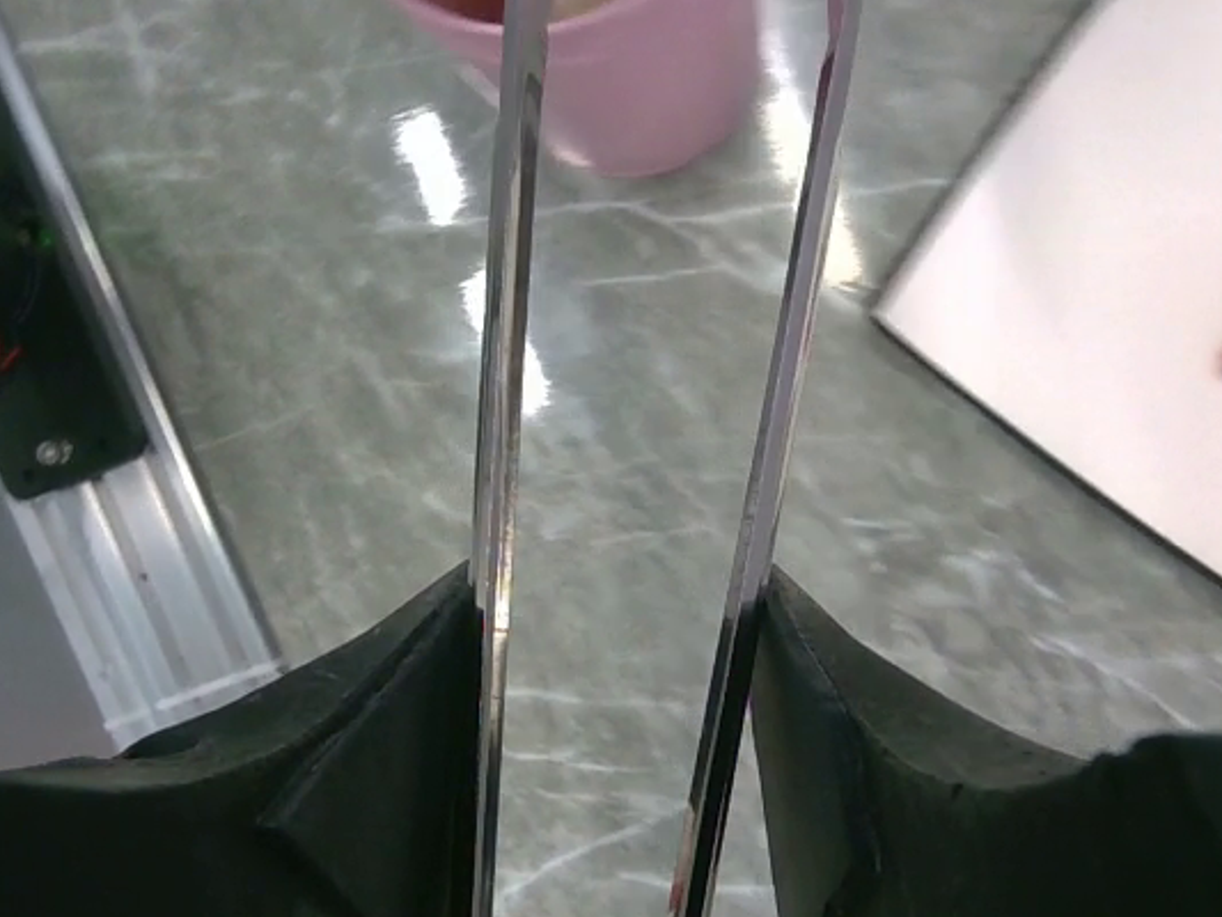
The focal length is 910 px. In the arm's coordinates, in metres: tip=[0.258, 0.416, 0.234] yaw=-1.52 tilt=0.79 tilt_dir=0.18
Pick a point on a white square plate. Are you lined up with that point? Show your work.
White square plate: pixel (1186, 152)
Spot straight below the gripper: (712, 462)
Error right in the image ≈ 0.169 m
Error up in the image ≈ 0.115 m
Image right, in the arm's axes = (cos(yaw), sin(yaw)) = (cos(-1.52), sin(-1.52)) = (0.051, -0.999)
Image up, in the arm's axes = (-sin(yaw), cos(yaw)) = (0.999, 0.051)
Move = error right · image right + error up · image up = 0.169 · (0.051, -0.999) + 0.115 · (0.999, 0.051) = (0.124, -0.163) m
Goal = tip + move = (0.258, 0.416) + (0.124, -0.163) = (0.382, 0.253) m
Distance to move = √(0.124² + (-0.163)²) = 0.205 m
Lined up (within 0.02 m)? 0.205 ≥ 0.02, so no
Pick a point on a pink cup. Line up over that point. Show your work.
Pink cup: pixel (666, 37)
Spot straight below the gripper: (712, 462)
Error right in the image ≈ -0.003 m
Error up in the image ≈ 0.119 m
Image right, in the arm's axes = (cos(yaw), sin(yaw)) = (cos(-1.52), sin(-1.52)) = (0.051, -0.999)
Image up, in the arm's axes = (-sin(yaw), cos(yaw)) = (0.999, 0.051)
Move = error right · image right + error up · image up = -0.003 · (0.051, -0.999) + 0.119 · (0.999, 0.051) = (0.119, 0.009) m
Goal = tip + move = (0.258, 0.416) + (0.119, 0.009) = (0.377, 0.425) m
Distance to move = √(0.119² + 0.009²) = 0.119 m
Lined up to begin with (within 0.02 m)? 0.119 ≥ 0.02, so no
